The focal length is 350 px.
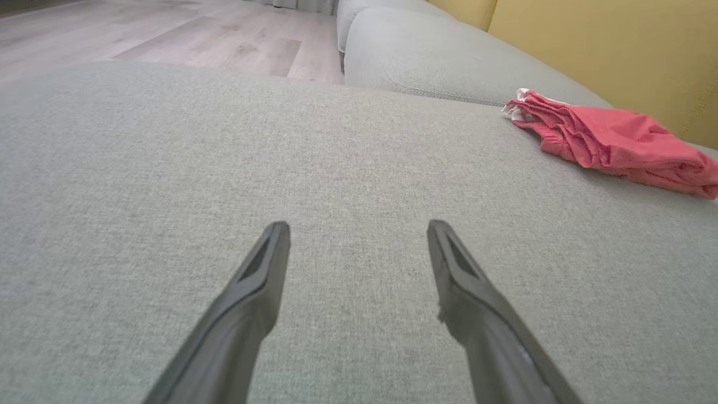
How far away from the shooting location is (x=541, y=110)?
36.3cm

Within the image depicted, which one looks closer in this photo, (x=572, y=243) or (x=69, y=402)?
(x=69, y=402)

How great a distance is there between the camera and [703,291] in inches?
8.85

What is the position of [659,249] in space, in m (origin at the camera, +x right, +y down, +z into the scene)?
(0.216, 0.034, 0.249)

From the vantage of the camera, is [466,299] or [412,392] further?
[412,392]

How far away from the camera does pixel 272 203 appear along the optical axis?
0.220m

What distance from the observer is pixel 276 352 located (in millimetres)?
153

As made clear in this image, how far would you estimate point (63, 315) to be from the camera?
148 mm

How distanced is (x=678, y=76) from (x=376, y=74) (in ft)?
2.028

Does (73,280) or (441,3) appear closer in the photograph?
(73,280)

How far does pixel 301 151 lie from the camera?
0.272 meters

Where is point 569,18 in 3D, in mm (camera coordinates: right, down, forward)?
(639, -559, 1057)

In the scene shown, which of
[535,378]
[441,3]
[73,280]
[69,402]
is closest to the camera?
[535,378]

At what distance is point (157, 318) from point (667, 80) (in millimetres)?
981

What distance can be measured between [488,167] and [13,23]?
2444mm

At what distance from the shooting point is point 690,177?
30.5 cm

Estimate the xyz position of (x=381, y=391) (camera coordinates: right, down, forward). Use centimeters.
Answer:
(1.0, 8.1, 15.0)

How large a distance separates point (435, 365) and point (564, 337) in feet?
0.250

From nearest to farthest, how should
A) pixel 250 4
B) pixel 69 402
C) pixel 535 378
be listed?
pixel 535 378, pixel 69 402, pixel 250 4

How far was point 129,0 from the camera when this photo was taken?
249.6cm

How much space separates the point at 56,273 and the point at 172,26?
2411 mm

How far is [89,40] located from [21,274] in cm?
201.5

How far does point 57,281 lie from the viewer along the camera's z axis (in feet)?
0.519
